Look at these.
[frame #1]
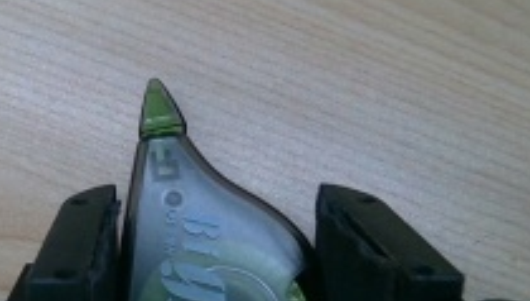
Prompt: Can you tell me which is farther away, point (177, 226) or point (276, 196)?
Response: point (276, 196)

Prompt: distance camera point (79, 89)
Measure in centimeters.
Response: 12.2

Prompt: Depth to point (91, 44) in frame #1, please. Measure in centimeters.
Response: 12.7

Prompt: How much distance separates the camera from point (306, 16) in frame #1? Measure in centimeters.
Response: 13.9

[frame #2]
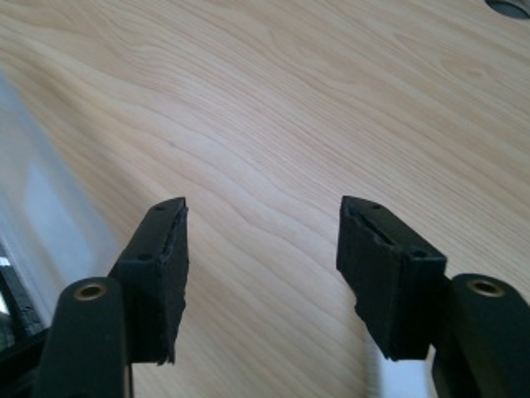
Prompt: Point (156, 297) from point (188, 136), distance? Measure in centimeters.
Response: 16.6

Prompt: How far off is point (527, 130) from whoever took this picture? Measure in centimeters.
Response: 24.2

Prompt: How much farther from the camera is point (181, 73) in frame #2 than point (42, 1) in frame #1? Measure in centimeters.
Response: 11.7

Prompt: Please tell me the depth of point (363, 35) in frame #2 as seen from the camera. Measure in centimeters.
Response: 27.4

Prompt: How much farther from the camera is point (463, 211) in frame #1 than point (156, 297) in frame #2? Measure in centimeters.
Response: 5.5

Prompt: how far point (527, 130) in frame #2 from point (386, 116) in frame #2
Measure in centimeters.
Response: 8.8

